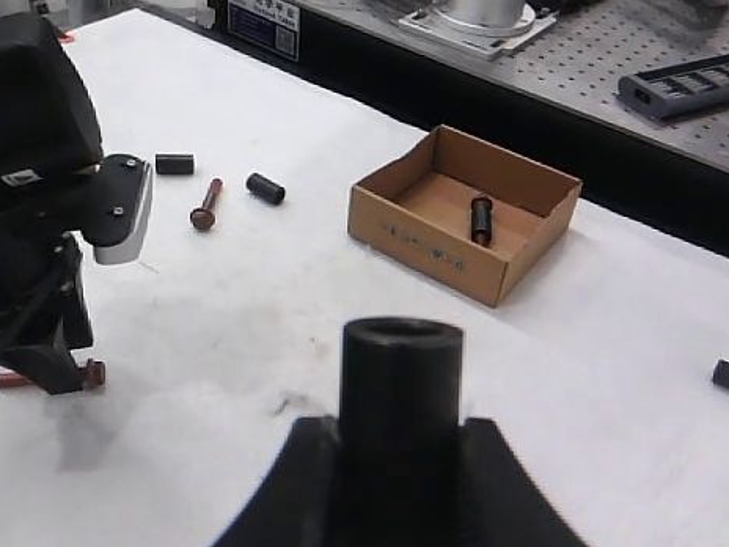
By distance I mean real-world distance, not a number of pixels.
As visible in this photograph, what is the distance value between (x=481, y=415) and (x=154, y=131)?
44.6 cm

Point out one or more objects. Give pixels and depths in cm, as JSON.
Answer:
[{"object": "box", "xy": [426, 230], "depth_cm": 60.9}, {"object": "black sleeve", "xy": [399, 370], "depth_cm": 10.7}, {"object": "bolt", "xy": [205, 205], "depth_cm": 66.9}]

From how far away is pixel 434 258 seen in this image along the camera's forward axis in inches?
24.42

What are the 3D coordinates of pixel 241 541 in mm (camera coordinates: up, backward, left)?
(-28, -82, 13)

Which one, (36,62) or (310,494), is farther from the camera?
(36,62)

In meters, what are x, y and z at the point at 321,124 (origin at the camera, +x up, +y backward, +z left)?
(0.156, -0.806, 0.045)

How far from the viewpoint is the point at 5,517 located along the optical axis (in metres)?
0.45

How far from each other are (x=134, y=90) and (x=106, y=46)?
0.360 feet

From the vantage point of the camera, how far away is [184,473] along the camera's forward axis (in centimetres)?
47.8

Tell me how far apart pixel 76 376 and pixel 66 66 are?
0.652 feet

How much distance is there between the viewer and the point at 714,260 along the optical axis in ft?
2.24

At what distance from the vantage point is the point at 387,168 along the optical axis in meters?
0.68

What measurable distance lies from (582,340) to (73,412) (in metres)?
0.37

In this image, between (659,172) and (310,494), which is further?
(659,172)

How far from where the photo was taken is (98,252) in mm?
419

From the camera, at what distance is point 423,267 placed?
63.2 centimetres

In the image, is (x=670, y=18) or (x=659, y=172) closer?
(x=659, y=172)

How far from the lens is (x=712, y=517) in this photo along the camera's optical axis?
0.48 m
